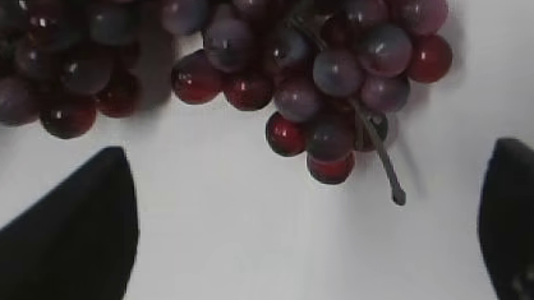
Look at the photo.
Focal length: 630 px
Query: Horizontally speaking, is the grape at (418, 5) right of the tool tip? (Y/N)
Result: Y
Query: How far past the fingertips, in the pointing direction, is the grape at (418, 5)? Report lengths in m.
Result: 0.10 meters
